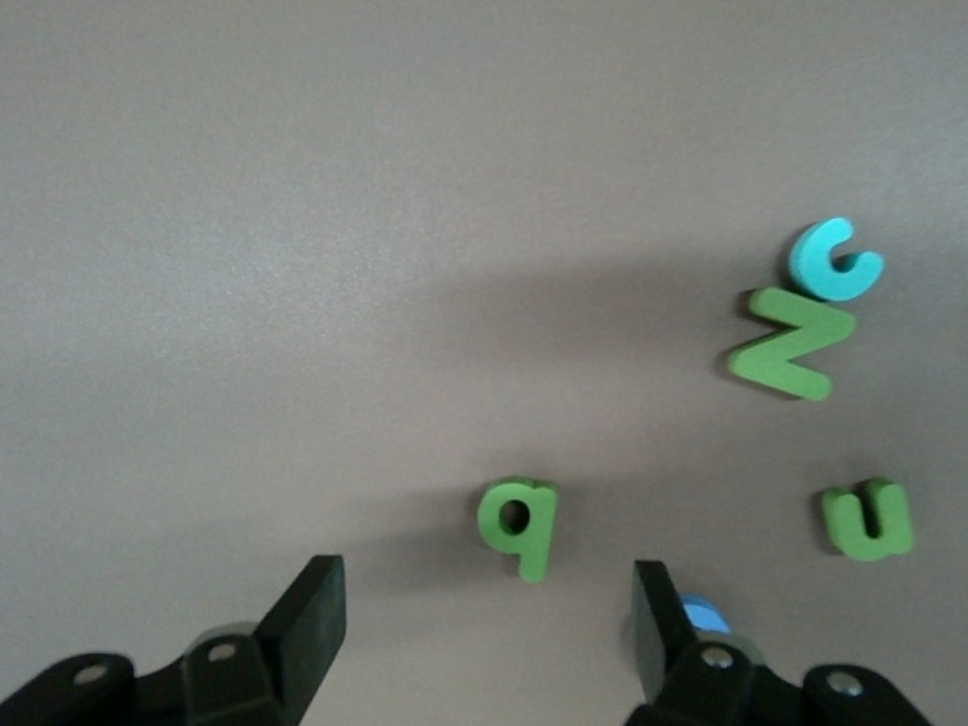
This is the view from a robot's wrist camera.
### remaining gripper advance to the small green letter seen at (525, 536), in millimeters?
40mm

